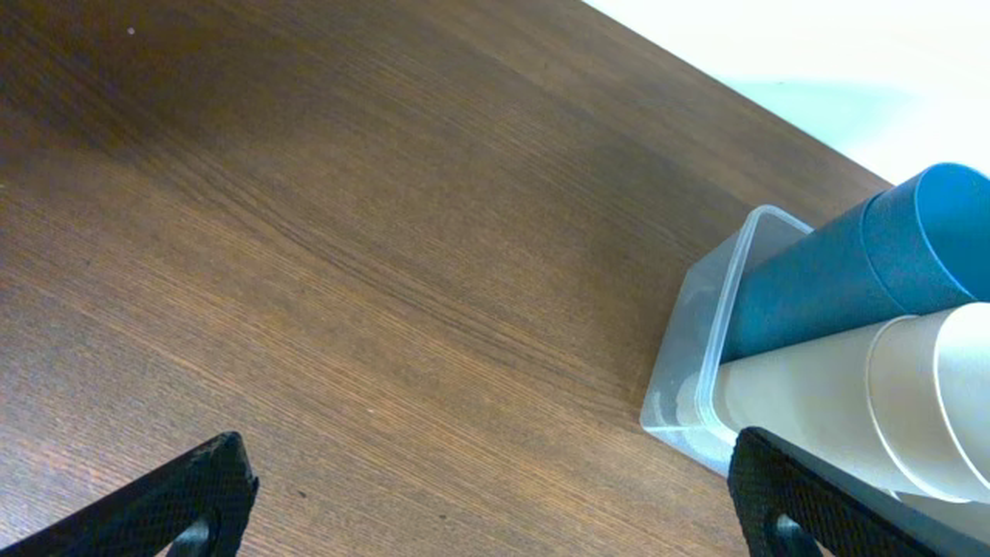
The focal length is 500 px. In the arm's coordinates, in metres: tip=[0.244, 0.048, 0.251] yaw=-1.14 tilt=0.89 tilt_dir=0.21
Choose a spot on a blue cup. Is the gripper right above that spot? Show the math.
Blue cup: pixel (891, 262)
Spot straight below the gripper: (387, 481)
Offset right in the image ≈ 0.242 m
Offset up in the image ≈ 0.109 m
Image right, in the arm's axes = (cos(yaw), sin(yaw)) = (cos(-1.14), sin(-1.14)) = (0.418, -0.909)
Image up, in the arm's axes = (-sin(yaw), cos(yaw)) = (0.909, 0.418)
Move = offset right · image right + offset up · image up = 0.242 · (0.418, -0.909) + 0.109 · (0.909, 0.418) = (0.200, -0.174) m
New position = tip + move = (0.244, 0.048) + (0.200, -0.174) = (0.444, -0.126) m
Distance to move = √(0.200² + (-0.174)²) = 0.265 m
Lined up (within 0.02 m)? 0.265 ≥ 0.02, so no
